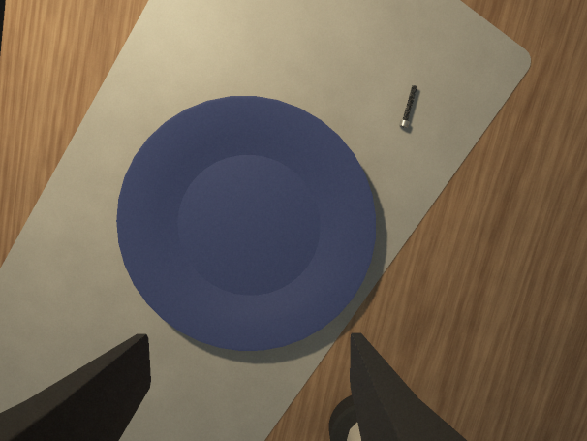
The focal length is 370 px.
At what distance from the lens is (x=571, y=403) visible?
1.423ft

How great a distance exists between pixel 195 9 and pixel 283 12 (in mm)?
86

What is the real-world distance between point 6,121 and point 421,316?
1.593 feet

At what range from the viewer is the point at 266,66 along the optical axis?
0.38m

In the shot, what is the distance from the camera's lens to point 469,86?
378mm

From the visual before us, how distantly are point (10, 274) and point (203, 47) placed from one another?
0.32 meters

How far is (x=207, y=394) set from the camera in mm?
430

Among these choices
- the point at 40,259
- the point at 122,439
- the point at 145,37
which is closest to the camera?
the point at 145,37

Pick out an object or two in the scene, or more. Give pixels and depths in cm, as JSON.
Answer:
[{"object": "plate", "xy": [246, 223], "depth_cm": 39.6}, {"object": "bolt", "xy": [408, 108], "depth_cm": 37.5}]

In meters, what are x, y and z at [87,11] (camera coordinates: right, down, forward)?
(-0.201, -0.205, 0.369)

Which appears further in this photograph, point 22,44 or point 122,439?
point 122,439

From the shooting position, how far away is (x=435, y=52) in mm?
374

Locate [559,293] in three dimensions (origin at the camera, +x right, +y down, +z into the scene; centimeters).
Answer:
(29.9, 8.2, 41.3)

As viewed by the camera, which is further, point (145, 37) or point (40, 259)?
point (40, 259)

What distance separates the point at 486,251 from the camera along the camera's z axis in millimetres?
406

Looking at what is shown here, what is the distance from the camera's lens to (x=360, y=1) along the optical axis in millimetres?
366

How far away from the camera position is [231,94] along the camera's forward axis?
38.0 centimetres

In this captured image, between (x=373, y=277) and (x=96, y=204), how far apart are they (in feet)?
1.01
